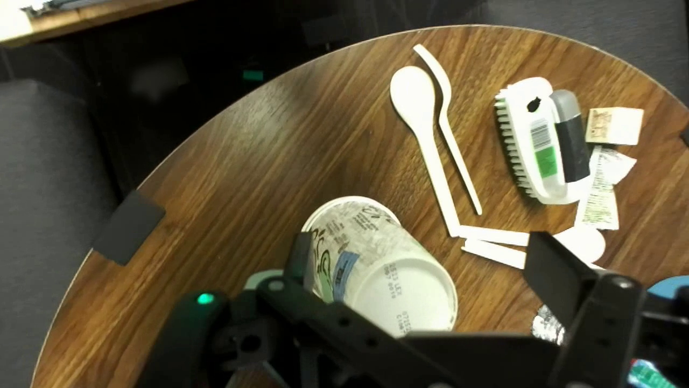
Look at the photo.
In the real scene, the scrub brush seen at (539, 115) and the outer cup seen at (377, 272) are separated by 20.1 centimetres, point to point.
The span of the scrub brush seen at (539, 115) from edge to edge is 6.3 centimetres.
The longest measurement of the scrub brush seen at (539, 115) is around 10.4 centimetres.
The scrub brush seen at (539, 115) lies at roughly 30.4 centimetres from the camera.
